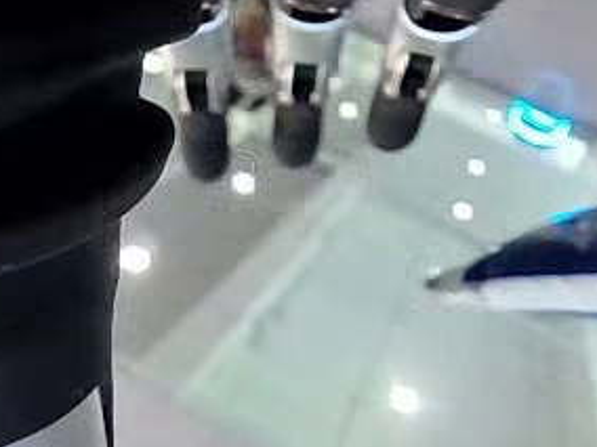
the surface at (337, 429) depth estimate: 83.8 centimeters
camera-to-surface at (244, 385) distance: 86.7 centimeters
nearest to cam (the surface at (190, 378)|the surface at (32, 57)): the surface at (32, 57)
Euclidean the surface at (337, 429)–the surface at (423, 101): 72.4 centimeters
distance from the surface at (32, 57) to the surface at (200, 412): 89.4 centimeters
